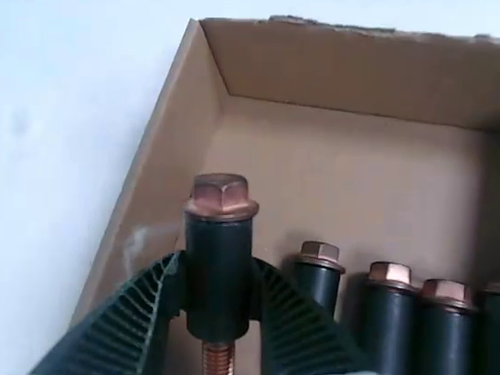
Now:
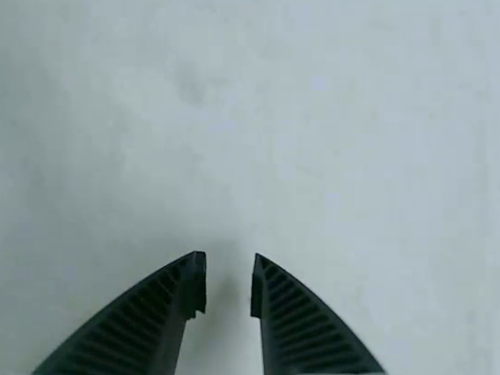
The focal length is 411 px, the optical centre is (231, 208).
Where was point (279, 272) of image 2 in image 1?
on the gripper
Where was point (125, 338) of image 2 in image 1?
on the gripper
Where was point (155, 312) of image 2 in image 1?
on the gripper
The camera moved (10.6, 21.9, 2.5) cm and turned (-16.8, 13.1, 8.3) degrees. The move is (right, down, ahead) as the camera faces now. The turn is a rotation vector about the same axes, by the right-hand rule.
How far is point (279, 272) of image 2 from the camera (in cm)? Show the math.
In image 1: it moves with the camera, so can't triangulate
Depth by eye ≈ 12.1 cm
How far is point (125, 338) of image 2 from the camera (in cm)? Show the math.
In image 1: it moves with the camera, so can't triangulate
Depth by eye ≈ 9.5 cm
